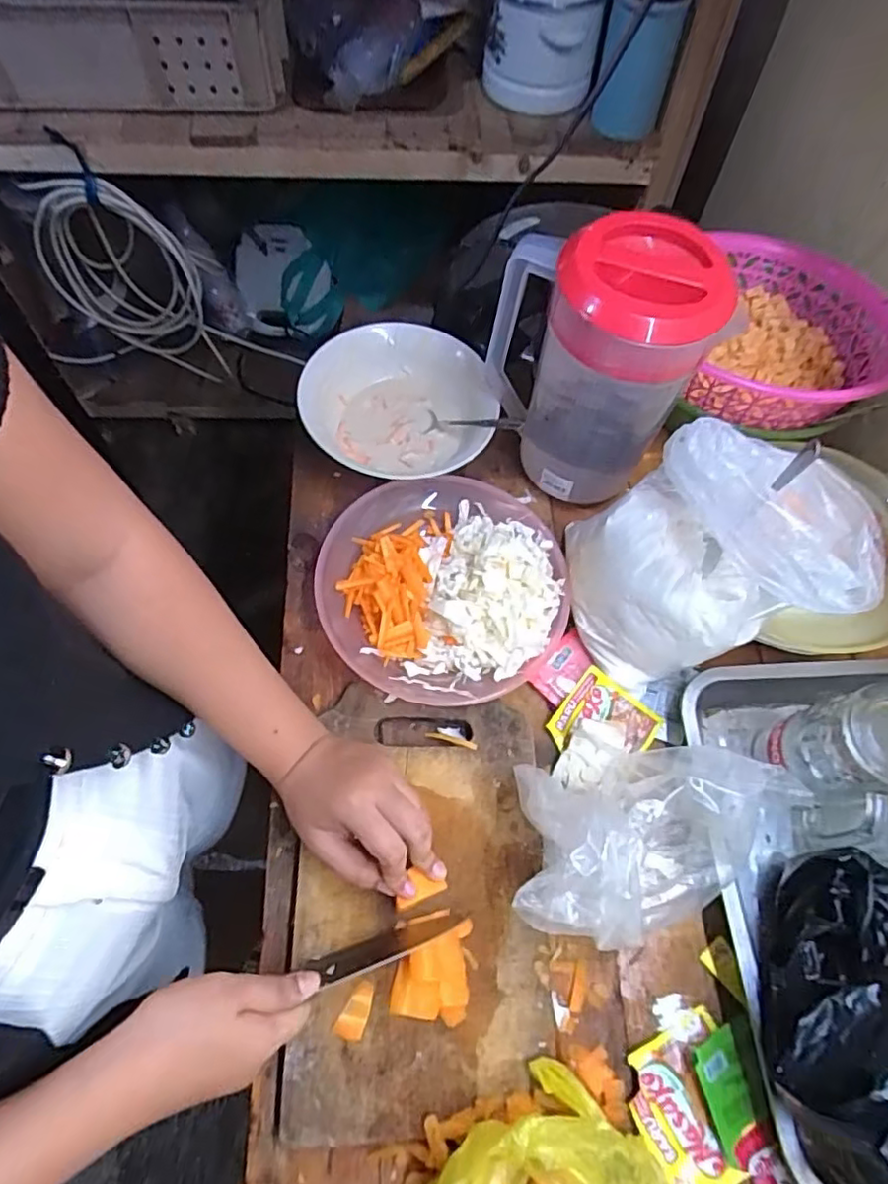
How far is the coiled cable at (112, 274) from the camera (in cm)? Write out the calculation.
Edges: (16, 182), (198, 343)
Real size ≈ 43.4 cm
Size in pixels = √((198 − 16)² + (343 − 182)²) = 243 px
Focal length ≈ 630 px
Depth = focal length × real size / size in pixels = 630 × 43.4 / 243 = 112.5 cm
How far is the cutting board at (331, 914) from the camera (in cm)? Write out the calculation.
Edges: (396, 750), (417, 1134)
Real size ≈ 28.0 cm
Size in pixels = √((417 − 396)² + (1134 − 750)²) = 385 px
Depth = focal length × real size / size in pixels = 630 × 28.0 / 385 = 45.8 cm
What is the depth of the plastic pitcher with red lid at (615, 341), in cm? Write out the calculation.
Edges: (610, 213), (610, 501)
Real size ≈ 24.8 cm
Size in pixels = 501 − 213 = 288 px
Depth = focal length × real size / size in pixels = 630 × 24.8 / 288 = 54.2 cm
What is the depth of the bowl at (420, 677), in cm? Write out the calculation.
Edges: (314, 596), (568, 596)
Real size ≈ 22.2 cm
Size in pixels = 568 − 314 = 254 px
Depth = focal length × real size / size in pixels = 630 × 22.2 / 254 = 55.1 cm
